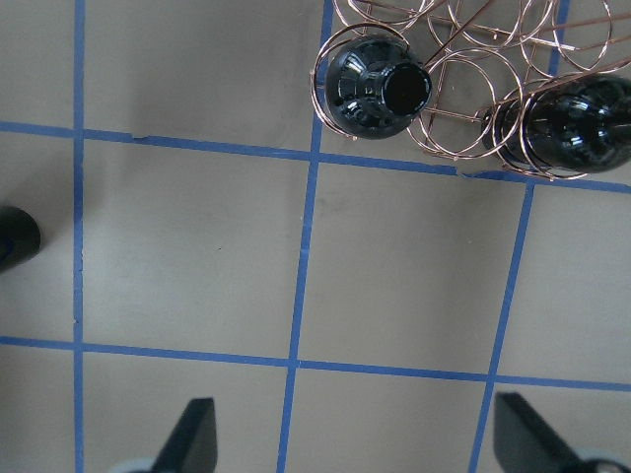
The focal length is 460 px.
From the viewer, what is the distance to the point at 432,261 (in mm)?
514

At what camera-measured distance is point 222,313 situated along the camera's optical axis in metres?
0.519

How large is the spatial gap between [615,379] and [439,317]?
0.781ft

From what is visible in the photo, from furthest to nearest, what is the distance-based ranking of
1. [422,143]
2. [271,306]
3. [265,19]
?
[271,306] > [422,143] > [265,19]

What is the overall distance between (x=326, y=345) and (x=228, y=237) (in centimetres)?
16.8

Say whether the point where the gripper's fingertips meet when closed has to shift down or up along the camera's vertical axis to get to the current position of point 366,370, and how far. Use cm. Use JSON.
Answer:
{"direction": "down", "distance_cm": 10.0}

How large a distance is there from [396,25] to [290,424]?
457 mm

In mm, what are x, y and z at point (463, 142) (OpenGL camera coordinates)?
(155, 100, -486)

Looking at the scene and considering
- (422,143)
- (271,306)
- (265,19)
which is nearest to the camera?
(265,19)

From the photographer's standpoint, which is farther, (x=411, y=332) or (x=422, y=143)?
(x=411, y=332)

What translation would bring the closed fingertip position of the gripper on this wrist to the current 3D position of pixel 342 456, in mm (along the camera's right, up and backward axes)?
(19, -213, -404)

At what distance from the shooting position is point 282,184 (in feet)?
1.608

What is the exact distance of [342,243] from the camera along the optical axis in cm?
50.6

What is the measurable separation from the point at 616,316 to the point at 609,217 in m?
0.122

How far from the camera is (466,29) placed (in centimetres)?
46.2

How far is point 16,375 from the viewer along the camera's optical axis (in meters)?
0.527

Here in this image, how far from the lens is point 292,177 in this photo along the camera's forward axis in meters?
0.489

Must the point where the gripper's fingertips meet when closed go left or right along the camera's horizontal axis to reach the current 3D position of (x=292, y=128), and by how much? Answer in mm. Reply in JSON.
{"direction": "left", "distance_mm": 38}

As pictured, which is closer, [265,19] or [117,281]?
[265,19]

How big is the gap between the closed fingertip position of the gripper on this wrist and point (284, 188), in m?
0.352

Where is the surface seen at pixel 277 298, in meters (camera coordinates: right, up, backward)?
(-0.045, -0.069, -0.518)

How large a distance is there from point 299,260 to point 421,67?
1.026 ft

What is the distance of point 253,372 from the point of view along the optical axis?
536 mm

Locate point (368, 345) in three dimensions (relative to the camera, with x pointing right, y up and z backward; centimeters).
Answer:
(5.9, -12.7, -53.3)

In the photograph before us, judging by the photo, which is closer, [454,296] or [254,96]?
[254,96]

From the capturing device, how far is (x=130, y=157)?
47.9 centimetres

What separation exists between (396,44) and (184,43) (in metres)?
0.243
